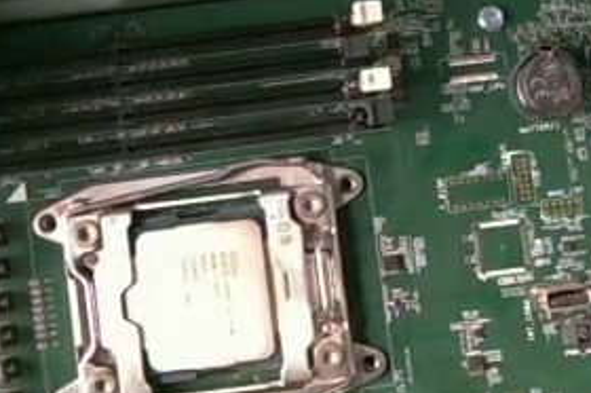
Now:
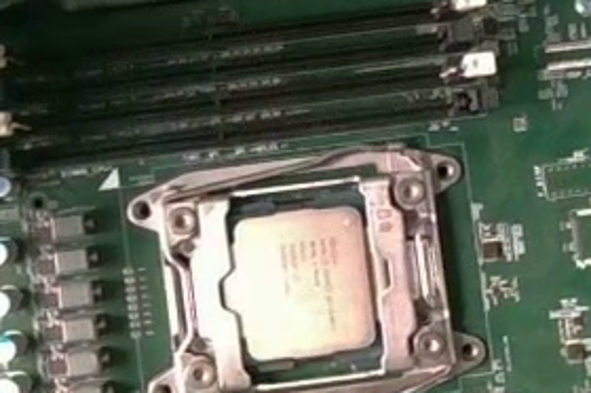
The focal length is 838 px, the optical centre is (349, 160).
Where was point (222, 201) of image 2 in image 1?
[125, 214]
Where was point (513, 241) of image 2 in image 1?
[415, 254]
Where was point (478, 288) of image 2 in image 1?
[379, 300]
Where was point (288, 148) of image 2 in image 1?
[192, 162]
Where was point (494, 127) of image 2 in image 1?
[397, 141]
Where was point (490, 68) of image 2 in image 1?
[386, 83]
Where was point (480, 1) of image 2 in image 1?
[377, 16]
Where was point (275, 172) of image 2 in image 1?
[178, 185]
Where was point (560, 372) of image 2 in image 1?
[462, 384]
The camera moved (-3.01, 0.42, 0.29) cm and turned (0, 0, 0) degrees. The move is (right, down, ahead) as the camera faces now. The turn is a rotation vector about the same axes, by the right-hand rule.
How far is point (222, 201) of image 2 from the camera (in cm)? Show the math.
Match in image 1: (125, 214)
Lens distortion: small
With the camera's turn undone = (125, 214) rotated by (0, 0, 0) degrees = (125, 214)
Shift in x = 125 - 222 = -97 px
Pixels from centre = 125 - 349 = -224 px
Depth = (focal length × move right - pixels from centre × move ahead) / shift = (838 × (-3.01) - (-224) × 0.29) / (-97) = (-2522.38 - (-64.96)) / (-97) = -2457.42 / (-97) = 25.3 cm
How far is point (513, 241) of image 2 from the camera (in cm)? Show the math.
Match in image 1: (415, 254)
Lens distortion: small
With the camera's turn undone = (415, 254) rotated by (0, 0, 0) degrees = (415, 254)
Shift in x = 415 - 513 = -98 px
Pixels from centre = 415 - 349 = 66 px
Depth = (focal length × move right - pixels from centre × move ahead) / shift = (838 × (-3.01) - 66 × 0.29) / (-98) = (-2522.38 - 19.14) / (-98) = -2541.52 / (-98) = 25.9 cm
